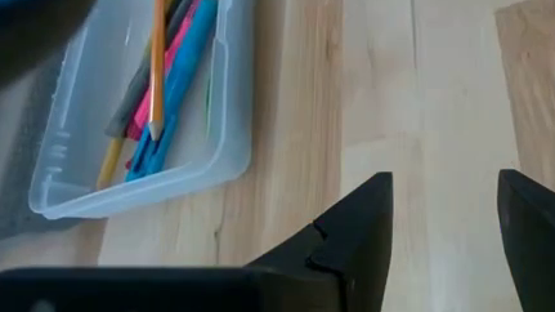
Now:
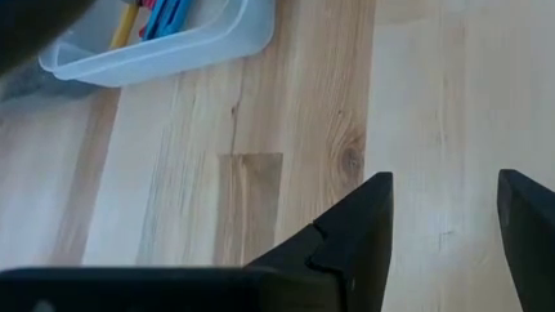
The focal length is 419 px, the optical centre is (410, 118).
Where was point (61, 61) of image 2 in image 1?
[50, 202]
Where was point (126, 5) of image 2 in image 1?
[112, 140]
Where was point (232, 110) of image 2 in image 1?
[215, 233]
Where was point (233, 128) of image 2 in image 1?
[217, 251]
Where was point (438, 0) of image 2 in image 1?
[397, 121]
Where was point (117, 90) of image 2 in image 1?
[104, 220]
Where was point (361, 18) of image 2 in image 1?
[330, 140]
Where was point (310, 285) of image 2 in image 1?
on the gripper
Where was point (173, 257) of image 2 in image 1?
out of view
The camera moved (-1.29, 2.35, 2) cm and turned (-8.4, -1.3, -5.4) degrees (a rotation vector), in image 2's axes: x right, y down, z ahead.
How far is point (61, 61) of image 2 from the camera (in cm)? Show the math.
In image 1: (50, 202)
Lens distortion: small
Corrected for the turn = (50, 202) rotated by (8.4, 1.3, 5.4) degrees = (67, 106)
Disparity in y = 106 - 61 = 45 px
Pixels from centre = 106 - 118 = -12 px
Depth = (focal length * move down - pixels from centre * move ahead) / disparity = (419 * 2.35 - (-12) * 2) / 45 = (984.65 - (-24)) / 45 = 1008.65 / 45 = 22.4 cm
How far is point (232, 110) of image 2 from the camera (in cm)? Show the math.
In image 1: (215, 233)
Lens distortion: small
Corrected for the turn = (215, 233) rotated by (8.4, 1.3, 5.4) degrees = (224, 151)
Disparity in y = 151 - 110 = 41 px
Pixels from centre = 151 - 118 = 33 px
Depth = (focal length * move down - pixels from centre * move ahead) / disparity = (419 * 2.35 - 33 * 2) / 41 = (984.65 - 66) / 41 = 918.65 / 41 = 22.4 cm
